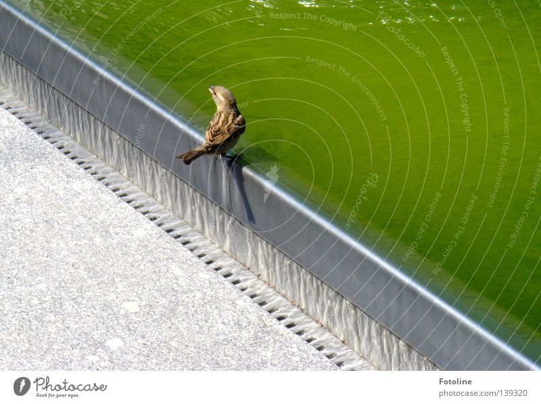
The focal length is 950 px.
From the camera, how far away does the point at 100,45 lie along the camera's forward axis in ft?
15.5

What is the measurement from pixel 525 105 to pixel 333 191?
1176mm

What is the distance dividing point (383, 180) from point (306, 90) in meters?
0.82

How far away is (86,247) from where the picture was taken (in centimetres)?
392

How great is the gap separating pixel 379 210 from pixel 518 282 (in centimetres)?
62

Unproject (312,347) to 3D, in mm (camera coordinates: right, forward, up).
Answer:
(151, 3449, -527)

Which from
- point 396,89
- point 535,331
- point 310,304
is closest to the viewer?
point 535,331

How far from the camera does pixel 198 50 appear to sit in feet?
15.8

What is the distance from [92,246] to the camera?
3922 mm

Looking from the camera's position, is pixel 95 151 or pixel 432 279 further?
pixel 95 151

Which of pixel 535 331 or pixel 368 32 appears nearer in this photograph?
pixel 535 331

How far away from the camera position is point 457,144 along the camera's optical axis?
4055mm

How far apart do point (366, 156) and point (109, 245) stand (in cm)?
113

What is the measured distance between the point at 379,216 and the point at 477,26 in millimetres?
1889

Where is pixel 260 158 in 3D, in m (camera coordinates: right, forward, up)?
(-0.04, 3.86, 0.18)

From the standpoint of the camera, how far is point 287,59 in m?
4.73

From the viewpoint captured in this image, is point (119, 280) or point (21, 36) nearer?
point (119, 280)

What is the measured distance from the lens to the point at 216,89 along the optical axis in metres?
3.84

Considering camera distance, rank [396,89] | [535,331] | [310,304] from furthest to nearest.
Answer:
[396,89], [310,304], [535,331]

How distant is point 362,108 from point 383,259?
123 centimetres

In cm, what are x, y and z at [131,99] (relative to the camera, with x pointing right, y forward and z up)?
(-61, 421, 45)

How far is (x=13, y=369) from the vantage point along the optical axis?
321 cm

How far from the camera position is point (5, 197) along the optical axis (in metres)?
4.23
